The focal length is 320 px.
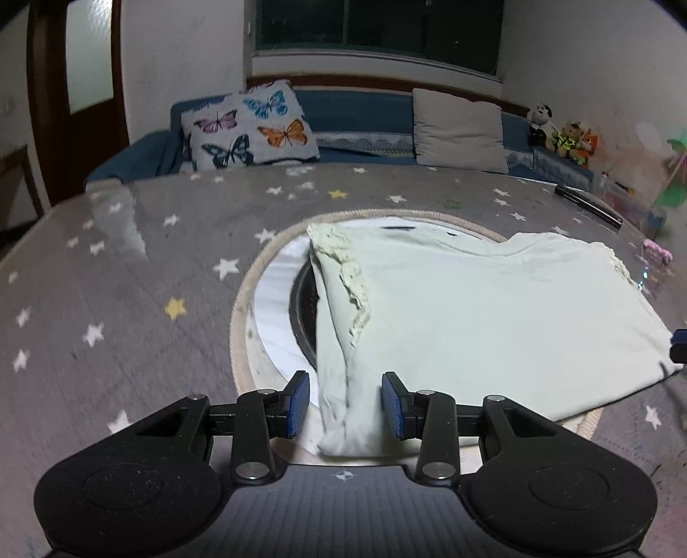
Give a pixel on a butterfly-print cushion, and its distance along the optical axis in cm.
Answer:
(249, 127), 130.2 cm

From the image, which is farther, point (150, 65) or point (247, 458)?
point (150, 65)

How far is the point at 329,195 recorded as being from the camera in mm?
391

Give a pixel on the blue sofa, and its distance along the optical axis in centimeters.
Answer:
[357,107], 155.4 centimeters

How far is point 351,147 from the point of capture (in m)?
1.660

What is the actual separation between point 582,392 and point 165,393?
0.925ft

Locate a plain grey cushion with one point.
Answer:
(460, 129)

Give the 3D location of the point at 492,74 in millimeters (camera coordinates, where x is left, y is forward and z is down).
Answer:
(-1319, 2117, -2046)

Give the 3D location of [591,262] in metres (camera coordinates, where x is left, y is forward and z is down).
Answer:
(-0.286, 0.289, -0.045)

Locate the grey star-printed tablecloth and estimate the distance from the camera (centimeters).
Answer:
(129,275), 25.3 centimeters

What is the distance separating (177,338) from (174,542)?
0.192 meters

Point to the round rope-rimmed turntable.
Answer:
(241, 309)

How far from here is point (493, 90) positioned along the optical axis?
2125mm

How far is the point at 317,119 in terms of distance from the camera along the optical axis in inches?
61.14

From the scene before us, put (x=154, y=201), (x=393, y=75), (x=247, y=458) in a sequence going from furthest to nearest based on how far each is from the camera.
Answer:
(x=393, y=75) > (x=154, y=201) > (x=247, y=458)

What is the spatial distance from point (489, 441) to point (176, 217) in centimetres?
38.6

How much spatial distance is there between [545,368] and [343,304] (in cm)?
15.3

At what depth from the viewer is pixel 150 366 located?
0.182m

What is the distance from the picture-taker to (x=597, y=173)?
1.206m

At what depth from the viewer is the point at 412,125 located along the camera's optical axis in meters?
1.646

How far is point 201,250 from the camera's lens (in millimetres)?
286

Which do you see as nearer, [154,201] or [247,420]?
[247,420]
